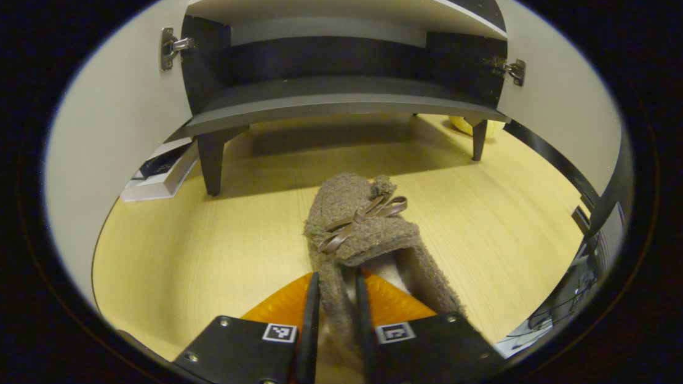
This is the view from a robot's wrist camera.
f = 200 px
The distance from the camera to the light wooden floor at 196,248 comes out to 16.4 centimeters.
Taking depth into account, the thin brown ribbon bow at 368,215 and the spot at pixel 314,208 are 5.8 centimeters apart.
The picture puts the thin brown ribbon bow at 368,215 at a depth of 12.9 centimeters.
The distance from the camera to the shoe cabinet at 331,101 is 17.3 centimeters.
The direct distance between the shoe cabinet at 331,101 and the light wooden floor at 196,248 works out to 22.8 centimeters.
